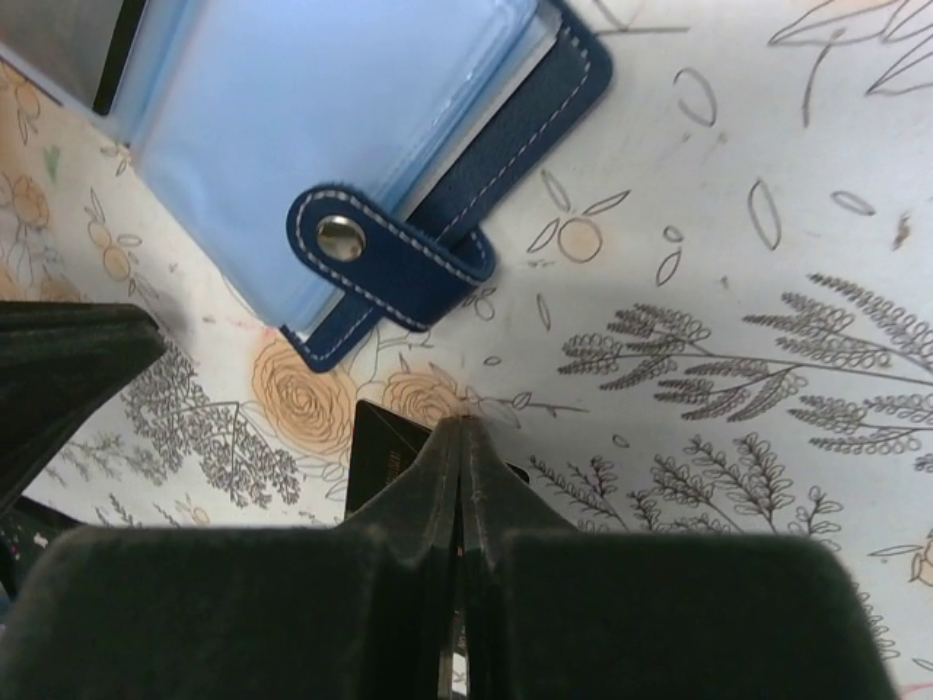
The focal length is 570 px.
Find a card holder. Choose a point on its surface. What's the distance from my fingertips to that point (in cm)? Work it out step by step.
Where the fingertips would meet: at (461, 432), depth ≈ 14.9 cm
Card holder: at (387, 283), depth ≈ 11.6 cm
Forward = object depth - fingertip depth = 11.6 - 14.9 = -3.3 cm
Right of the fingertips ≈ -1.5 cm
Down from the fingertips ≈ -3.4 cm
Total distance = sqrt(forward^2 + right^2 + down^2) = sqrt((-3.3)^2 + (-1.5)^2 + (-3.4)^2) = 5.0 cm
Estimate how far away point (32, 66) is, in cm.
13.9
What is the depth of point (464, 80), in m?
0.108
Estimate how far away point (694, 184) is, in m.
0.107
